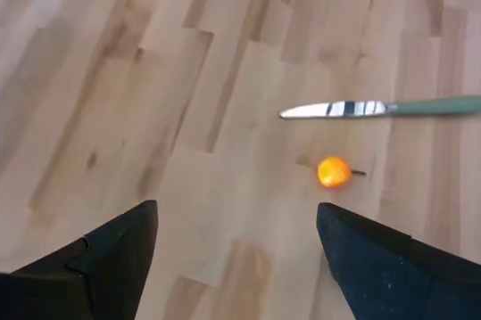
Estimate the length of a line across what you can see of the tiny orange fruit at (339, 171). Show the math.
Real size ≈ 2.9 cm
Opposite edges: (332, 156), (345, 184)
Size in pixels = sqrt((345 - 332)^2 + (184 - 156)^2) = 31 px
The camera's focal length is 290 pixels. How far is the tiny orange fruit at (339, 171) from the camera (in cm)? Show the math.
Distance from the camera = focal length * real size / size in pixels = 290 * 2.9 / 31 = 27.1 cm
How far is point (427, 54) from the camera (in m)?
0.336
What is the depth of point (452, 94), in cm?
31.9
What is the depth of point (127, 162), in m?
0.317
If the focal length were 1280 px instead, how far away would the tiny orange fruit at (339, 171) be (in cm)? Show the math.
Distance from the camera = focal length * real size / size in pixels = 1280 * 2.9 / 31 = 119.7 cm
